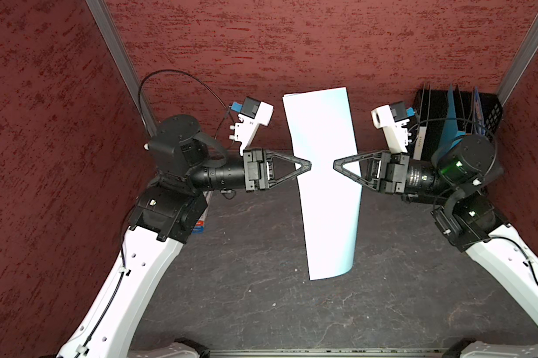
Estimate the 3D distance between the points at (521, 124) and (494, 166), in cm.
72.1
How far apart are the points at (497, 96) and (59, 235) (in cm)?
130.2
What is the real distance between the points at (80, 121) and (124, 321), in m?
0.617
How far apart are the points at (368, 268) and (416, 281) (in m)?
0.138
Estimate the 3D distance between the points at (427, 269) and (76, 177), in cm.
97.7
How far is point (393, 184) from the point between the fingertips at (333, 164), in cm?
9.9
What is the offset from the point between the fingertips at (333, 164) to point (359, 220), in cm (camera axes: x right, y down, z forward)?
4.5, 9.2, 1.9
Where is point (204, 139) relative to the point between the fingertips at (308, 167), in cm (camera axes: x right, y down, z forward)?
-14.1, -3.3, -9.2
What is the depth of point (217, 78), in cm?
101.7
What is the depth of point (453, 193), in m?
0.472
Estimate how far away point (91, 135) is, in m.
0.837
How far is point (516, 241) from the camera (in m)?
0.459
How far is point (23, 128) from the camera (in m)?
0.638
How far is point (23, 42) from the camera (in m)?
0.638
